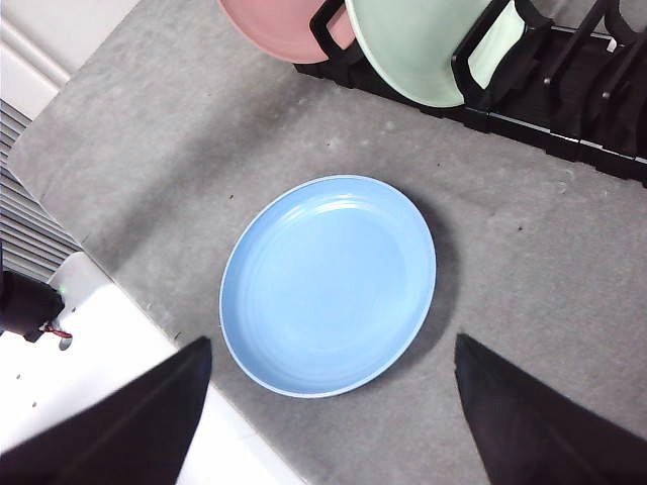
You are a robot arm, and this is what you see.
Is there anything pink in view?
Yes, there is.
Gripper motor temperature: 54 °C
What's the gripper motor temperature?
54 °C
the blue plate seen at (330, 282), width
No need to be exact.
Roughly 0.20 m
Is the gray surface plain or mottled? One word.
Mottled
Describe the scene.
A blue plate lies on a mottled gray surface, between two dark, blurry gripper fingers. At the top, a black rack holds a pink and a pale green piece of dishware. A white surface and some ridged gray material are visible on the left.
